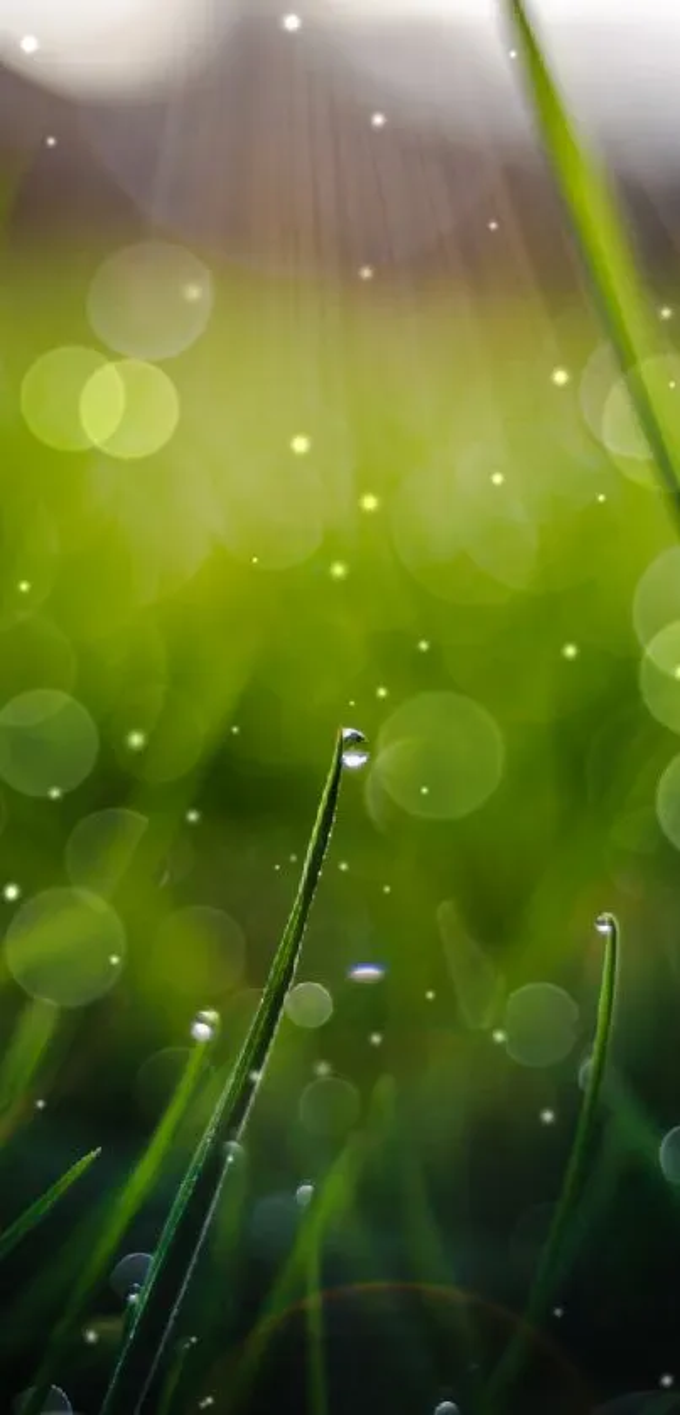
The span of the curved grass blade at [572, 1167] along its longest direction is 4.5 cm.
